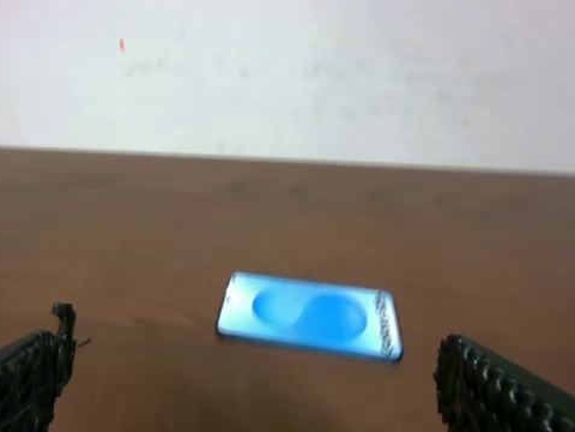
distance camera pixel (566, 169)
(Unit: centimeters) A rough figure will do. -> about 69 centimeters
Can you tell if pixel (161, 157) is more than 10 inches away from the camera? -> yes
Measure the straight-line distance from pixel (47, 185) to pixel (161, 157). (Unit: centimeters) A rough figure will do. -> about 17 centimeters
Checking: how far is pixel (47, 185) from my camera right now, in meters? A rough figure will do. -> about 0.51 meters
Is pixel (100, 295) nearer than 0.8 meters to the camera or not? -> yes
